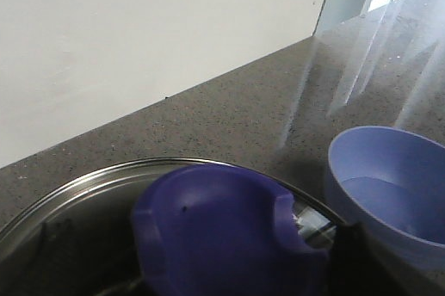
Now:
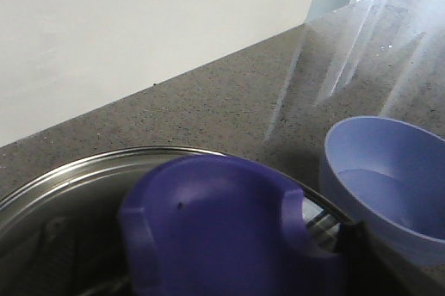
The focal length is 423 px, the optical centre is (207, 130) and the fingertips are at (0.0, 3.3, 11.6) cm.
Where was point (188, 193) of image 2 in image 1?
[191, 198]
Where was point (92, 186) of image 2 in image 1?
[109, 193]
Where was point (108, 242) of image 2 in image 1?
[119, 244]
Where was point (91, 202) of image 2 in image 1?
[104, 208]
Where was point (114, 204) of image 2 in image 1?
[126, 209]
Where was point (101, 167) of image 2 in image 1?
[117, 177]
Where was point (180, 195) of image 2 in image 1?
[184, 200]
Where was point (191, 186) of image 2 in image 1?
[194, 192]
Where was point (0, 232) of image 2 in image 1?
[26, 238]
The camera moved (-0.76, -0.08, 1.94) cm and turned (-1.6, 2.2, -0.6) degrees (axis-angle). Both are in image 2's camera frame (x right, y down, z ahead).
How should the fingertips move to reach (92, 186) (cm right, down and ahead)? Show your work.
Match in image 1: (109, 193)
Lens distortion: small
Corrected for the turn = (109, 193) rotated by (1.6, -2.2, 0.6) degrees = (92, 180)
Parallax in y = 180 - 186 = -6 px, too small to triangulate
Estimated depth: about 18.8 cm
Right of the camera = (x - centre x) * depth / focal length = (92 - 207) * 18.8 / 423 = -5.1 cm
Down from the camera = (y - centre y) * depth / focal length = (186 - 130) * 18.8 / 423 = 2.5 cm
Offset = (right, down, depth) - fingertips = (-5.1, 2.5, 18.8) - (0.0, 3.3, 11.6) = (-5.1, -0.8, 7.2) cm
If I closed now, would that point be between the fingertips? no
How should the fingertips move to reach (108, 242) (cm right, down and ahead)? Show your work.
Match in image 1: (119, 244)
Lens distortion: small, but the parallax is too slight for a reliable depth
Estimated depth: about 19.1 cm
Right of the camera = (x - centre x) * depth / focal length = (108 - 207) * 19.1 / 423 = -4.5 cm
Down from the camera = (y - centre y) * depth / focal length = (242 - 130) * 19.1 / 423 = 5.1 cm
Offset = (right, down, depth) - fingertips = (-4.5, 5.1, 19.1) - (0.0, 3.3, 11.6) = (-4.5, 1.8, 7.5) cm
If I closed now, would that point be between the fingertips? no
